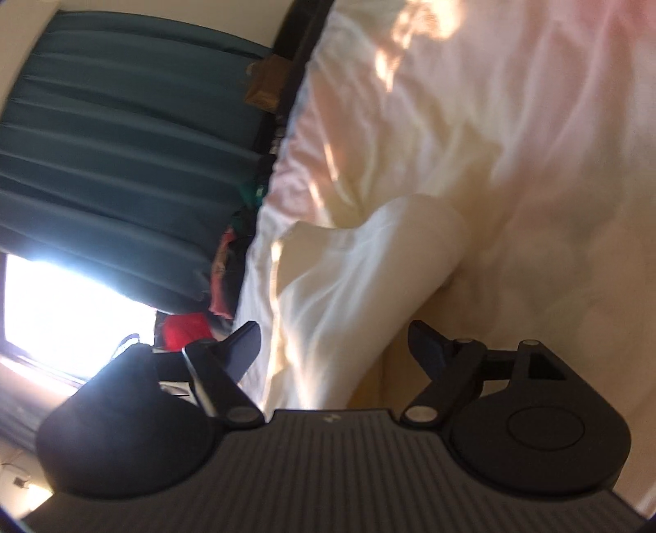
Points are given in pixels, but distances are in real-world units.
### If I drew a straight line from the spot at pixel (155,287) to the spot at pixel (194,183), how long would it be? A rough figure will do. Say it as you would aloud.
fifty-eight centimetres

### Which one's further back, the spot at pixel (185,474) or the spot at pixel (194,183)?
the spot at pixel (194,183)

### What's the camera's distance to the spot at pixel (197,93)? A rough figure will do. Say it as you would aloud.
one hundred forty centimetres

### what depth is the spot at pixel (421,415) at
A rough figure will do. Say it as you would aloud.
six centimetres

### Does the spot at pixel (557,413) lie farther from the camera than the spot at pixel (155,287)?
no

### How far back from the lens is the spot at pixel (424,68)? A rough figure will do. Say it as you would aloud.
twenty-three centimetres

